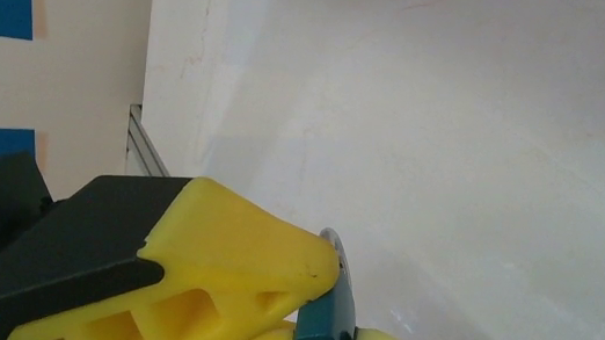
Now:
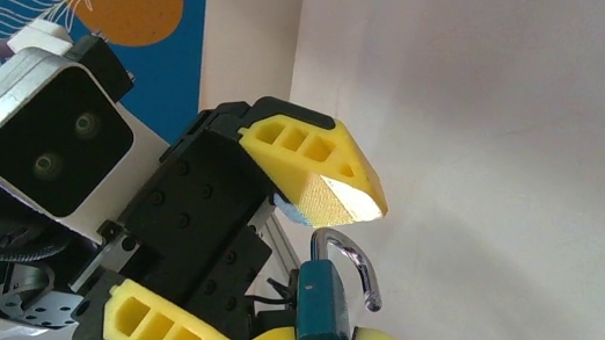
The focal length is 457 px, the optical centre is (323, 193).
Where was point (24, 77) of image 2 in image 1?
out of view
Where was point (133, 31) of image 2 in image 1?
out of view
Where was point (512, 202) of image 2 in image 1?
[418, 92]
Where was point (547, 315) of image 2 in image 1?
[452, 223]
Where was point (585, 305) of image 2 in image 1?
[498, 210]
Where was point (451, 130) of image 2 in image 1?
[347, 7]
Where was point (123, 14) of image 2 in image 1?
out of view
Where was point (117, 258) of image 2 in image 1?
moved
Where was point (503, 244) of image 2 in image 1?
[405, 143]
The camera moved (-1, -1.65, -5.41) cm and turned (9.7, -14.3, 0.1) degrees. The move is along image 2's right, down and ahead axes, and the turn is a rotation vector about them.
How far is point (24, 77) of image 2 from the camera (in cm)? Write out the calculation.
Same point in image 1: out of view, so can't triangulate
Depth: about 13.7 cm
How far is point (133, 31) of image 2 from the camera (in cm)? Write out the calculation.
Same point in image 1: out of view, so can't triangulate
Depth: about 62.9 cm
